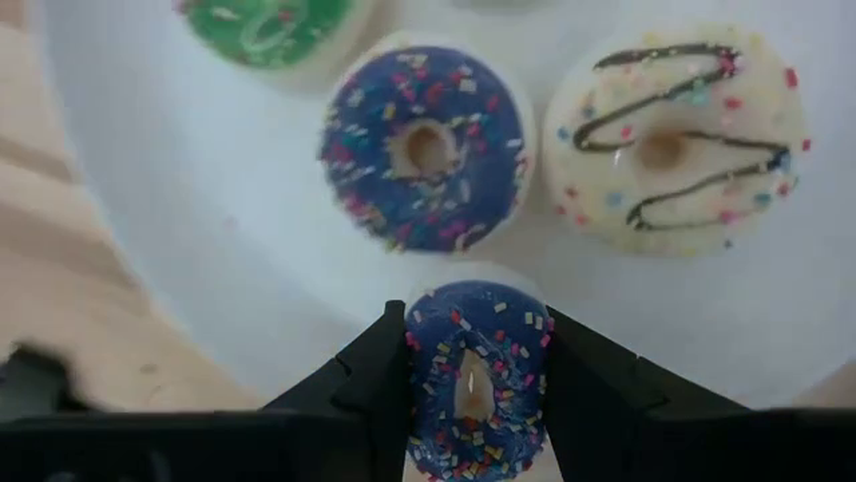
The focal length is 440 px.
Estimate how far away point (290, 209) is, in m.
0.123
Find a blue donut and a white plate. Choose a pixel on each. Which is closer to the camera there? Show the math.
Blue donut: at (476, 316), depth ≈ 8.2 cm
White plate: at (191, 138), depth ≈ 12.2 cm
Compare the depths: 8.2 < 12.2
Closer to the camera: blue donut
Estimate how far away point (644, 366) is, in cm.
7.1
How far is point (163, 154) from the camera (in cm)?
12.6
